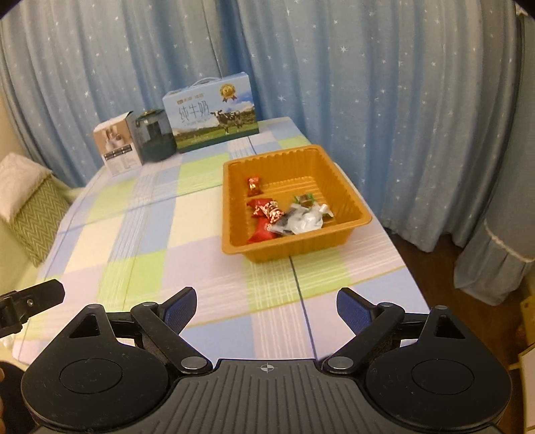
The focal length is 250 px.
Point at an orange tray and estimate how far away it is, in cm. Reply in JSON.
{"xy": [288, 174], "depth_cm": 54.2}
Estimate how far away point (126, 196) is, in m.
0.63
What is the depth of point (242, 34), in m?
0.69
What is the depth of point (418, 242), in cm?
121.8
